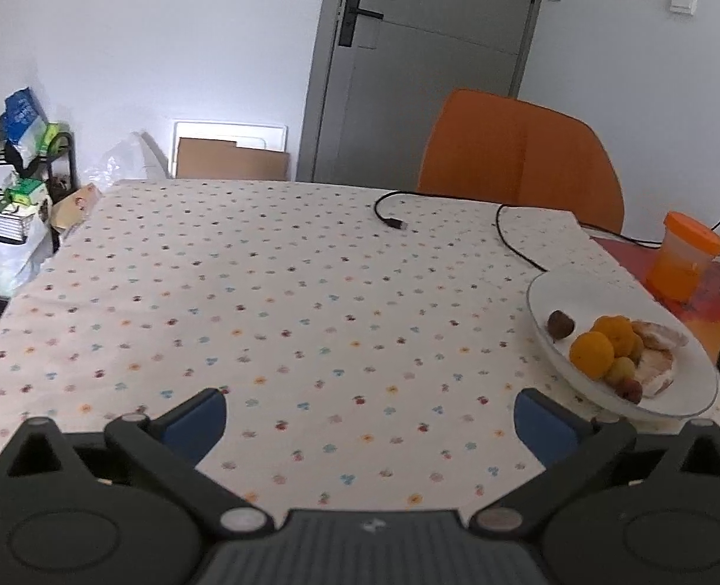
**Question:** How far does the camera sit from the desk @ (272, 307), in inches? Answer in JSON.
**Answer:** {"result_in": 13.7}

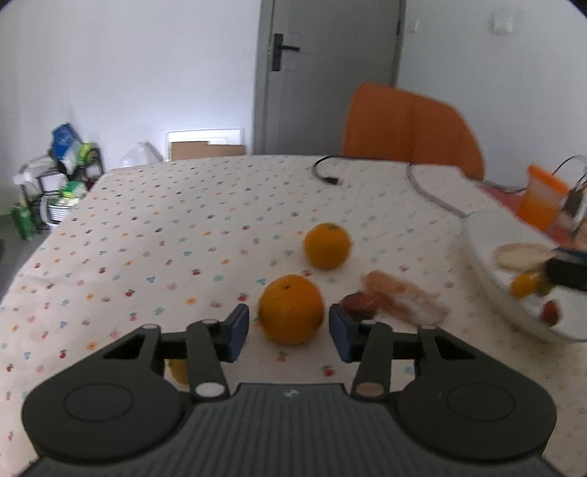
**Question:** How far does the camera sit from the spot at (484, 227), in inches? Answer in JSON.
**Answer:** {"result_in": 10.2}

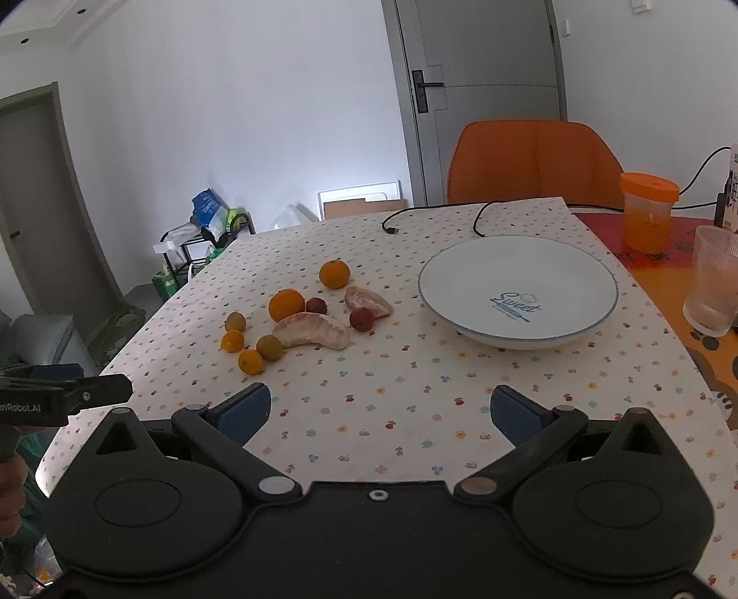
**Question:** How far does the camera sit from the spot at (132, 220), in inches? Answer in JSON.
**Answer:** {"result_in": 81.9}

